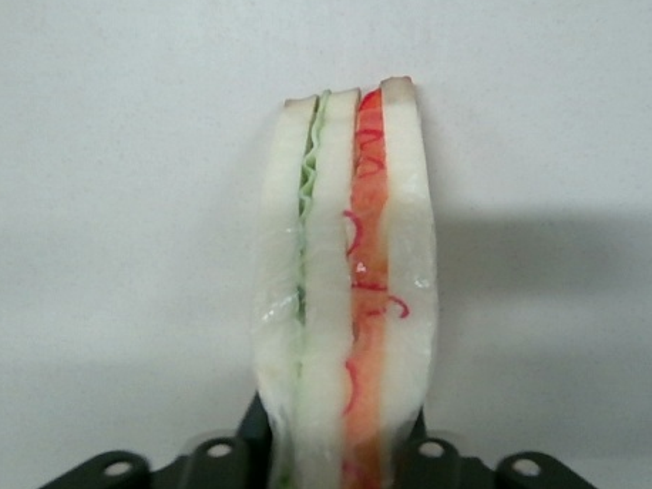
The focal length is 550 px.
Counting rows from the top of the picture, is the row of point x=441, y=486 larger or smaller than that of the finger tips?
The row number is larger for point x=441, y=486.
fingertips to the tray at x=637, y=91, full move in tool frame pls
The fingertips will meet the tray at x=637, y=91 after a gripper-frame move of 0.103 meters to the right, 0.094 meters up and 0.049 meters forward.
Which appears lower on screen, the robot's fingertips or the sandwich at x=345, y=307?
The robot's fingertips are lower in the camera image.
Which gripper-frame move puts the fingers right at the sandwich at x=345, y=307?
It's 0.002 meters to the right, 0.037 meters up and 0.020 meters back.
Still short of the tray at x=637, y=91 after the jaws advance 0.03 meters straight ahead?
yes
